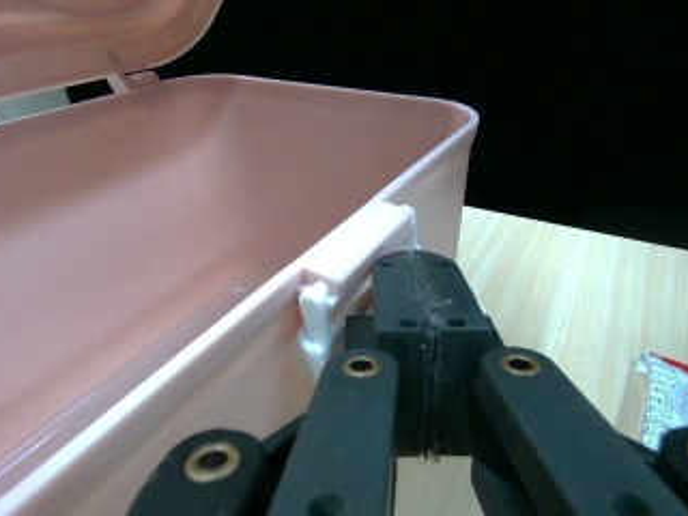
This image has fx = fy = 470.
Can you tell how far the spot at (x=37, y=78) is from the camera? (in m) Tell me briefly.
From the viewpoint of this photo, the spot at (x=37, y=78) is 0.19 m away.

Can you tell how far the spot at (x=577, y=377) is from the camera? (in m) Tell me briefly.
From the viewpoint of this photo, the spot at (x=577, y=377) is 0.23 m away.

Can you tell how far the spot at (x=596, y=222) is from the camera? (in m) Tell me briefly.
From the viewpoint of this photo, the spot at (x=596, y=222) is 0.72 m away.

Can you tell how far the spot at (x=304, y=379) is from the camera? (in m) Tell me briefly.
From the viewpoint of this photo, the spot at (x=304, y=379) is 0.09 m away.

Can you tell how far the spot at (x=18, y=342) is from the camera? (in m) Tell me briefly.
From the viewpoint of this photo, the spot at (x=18, y=342) is 0.21 m away.

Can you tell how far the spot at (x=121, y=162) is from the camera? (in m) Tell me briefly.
From the viewpoint of this photo, the spot at (x=121, y=162) is 0.23 m away.

